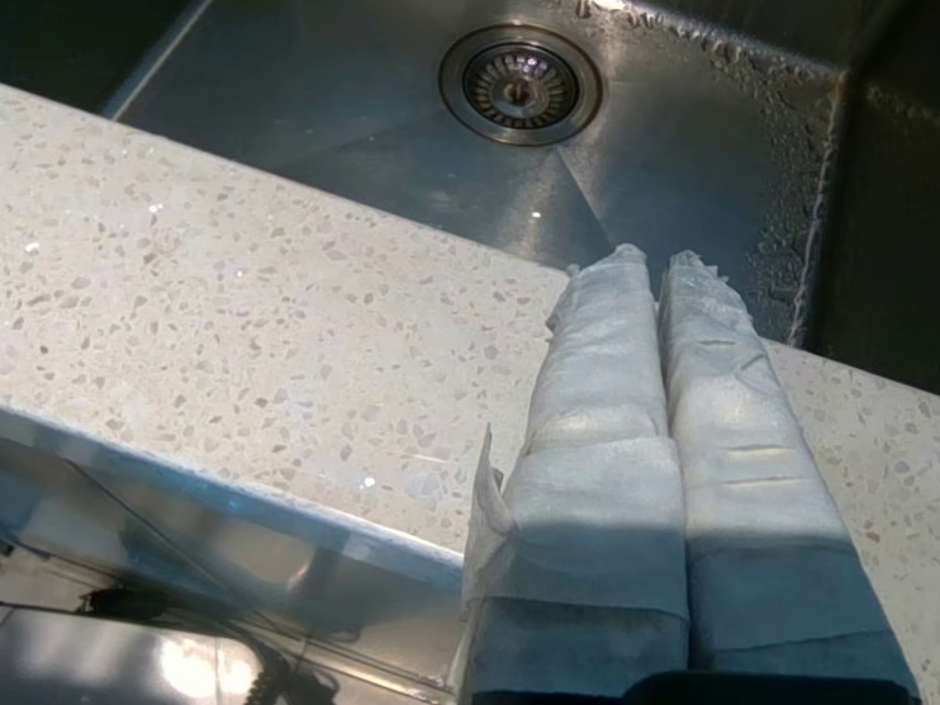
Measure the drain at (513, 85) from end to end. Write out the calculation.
Real size ~ 11.7 cm
Edge pixels: (440, 85), (599, 85)
Size in the image = 599 - 440 = 159 px
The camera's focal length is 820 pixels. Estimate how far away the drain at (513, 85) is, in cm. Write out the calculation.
Distance from the camera = focal length * real size / size in the image = 820 * 11.7 / 159 = 60.3 cm
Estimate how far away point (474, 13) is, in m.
0.623
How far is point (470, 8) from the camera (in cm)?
62.5
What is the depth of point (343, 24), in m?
0.603
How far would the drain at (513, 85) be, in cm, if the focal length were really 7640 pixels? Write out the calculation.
Distance from the camera = focal length * real size / size in the image = 7640 * 11.7 / 159 = 562.2 cm
